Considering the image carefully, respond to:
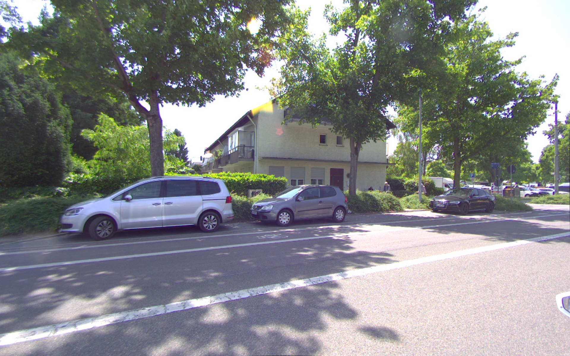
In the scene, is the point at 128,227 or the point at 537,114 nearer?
the point at 128,227

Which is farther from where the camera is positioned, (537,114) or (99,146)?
(537,114)

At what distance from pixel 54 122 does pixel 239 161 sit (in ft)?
49.0

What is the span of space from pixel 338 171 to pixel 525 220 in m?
14.0

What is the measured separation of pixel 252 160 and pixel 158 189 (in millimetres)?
14604

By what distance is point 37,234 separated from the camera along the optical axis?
8209mm

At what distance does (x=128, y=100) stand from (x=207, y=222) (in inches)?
235

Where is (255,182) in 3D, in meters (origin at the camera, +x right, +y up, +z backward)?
(-1.88, -0.12, -17.17)

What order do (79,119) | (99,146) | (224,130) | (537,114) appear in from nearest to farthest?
(99,146) < (537,114) < (79,119) < (224,130)

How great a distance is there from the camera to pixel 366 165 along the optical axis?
25882mm

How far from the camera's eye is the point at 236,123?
2800cm

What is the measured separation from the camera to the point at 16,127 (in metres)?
11.4

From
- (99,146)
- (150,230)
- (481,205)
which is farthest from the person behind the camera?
(481,205)

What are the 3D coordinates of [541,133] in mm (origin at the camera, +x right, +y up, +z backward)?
(29129, 5185, -33480)

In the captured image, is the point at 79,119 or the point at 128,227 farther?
the point at 79,119

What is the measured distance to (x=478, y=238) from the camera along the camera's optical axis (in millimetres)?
7796

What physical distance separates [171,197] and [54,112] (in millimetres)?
9205

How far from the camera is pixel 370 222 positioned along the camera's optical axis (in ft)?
37.2

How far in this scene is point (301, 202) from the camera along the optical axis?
1104 cm

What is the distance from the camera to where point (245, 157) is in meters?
22.7

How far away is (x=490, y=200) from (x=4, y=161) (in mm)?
24533

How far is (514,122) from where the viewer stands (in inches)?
722

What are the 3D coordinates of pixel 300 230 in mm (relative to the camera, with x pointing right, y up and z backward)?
(434, -1537, -9246)
